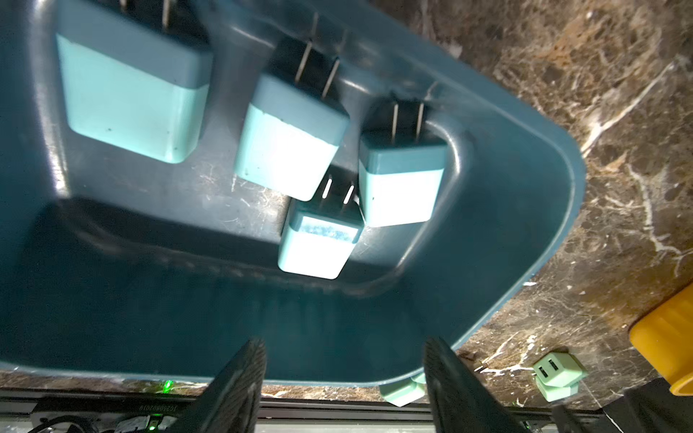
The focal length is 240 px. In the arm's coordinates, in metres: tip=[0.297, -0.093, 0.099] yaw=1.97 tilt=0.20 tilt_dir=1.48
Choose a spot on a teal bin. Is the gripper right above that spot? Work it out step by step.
Teal bin: pixel (143, 280)
Where the gripper would land: (325, 252)
Gap right in the image: about -0.107 m
Gap up in the image: about -0.015 m
Image right, in the arm's axes = (cos(yaw), sin(yaw)) = (cos(1.97), sin(1.97)) = (-0.389, 0.921)
Image up, in the arm's axes = (-sin(yaw), cos(yaw)) = (-0.921, -0.389)
Move = gap right * image right + gap up * image up = -0.107 * (-0.389, 0.921) + (-0.015) * (-0.921, -0.389) = (0.055, -0.093) m
New position = tip + move = (0.297, -0.093) + (0.055, -0.093) = (0.352, -0.186) m
Distance to move = sqrt(0.055^2 + (-0.093)^2) = 0.108 m
Lined up (within 0.02 m)? 0.108 >= 0.02, so no
